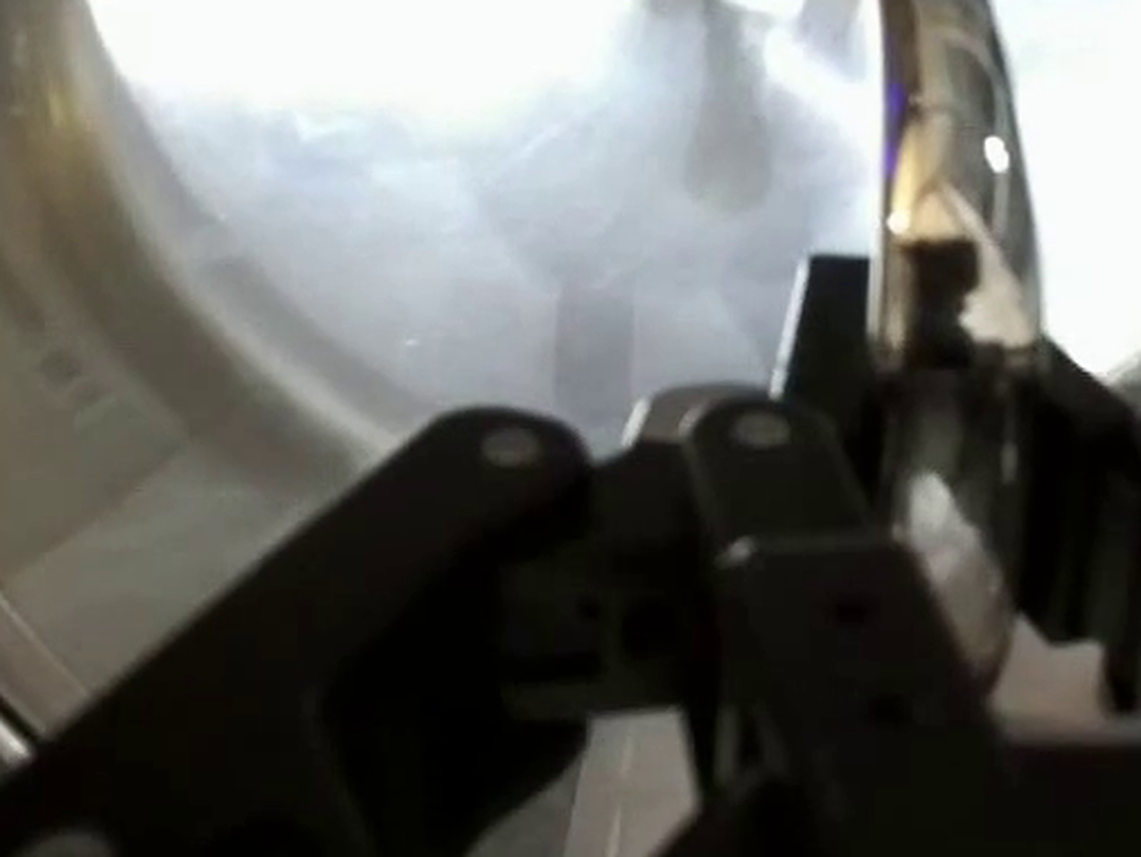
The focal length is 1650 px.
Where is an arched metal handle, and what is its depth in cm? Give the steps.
Pixel: (952, 274)
Opposite edges: (881, 190), (1025, 176)
Apparent size = sqrt((1025 - 881)^2 + (190 - 176)^2) = 145 px
Physical size: about 1.3 cm
Distance = focal length * physical size / apparent size = 1650 * 1.3 / 145 = 14.8 cm
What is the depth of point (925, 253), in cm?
15.2
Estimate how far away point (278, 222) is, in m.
0.317
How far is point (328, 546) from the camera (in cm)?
11.2
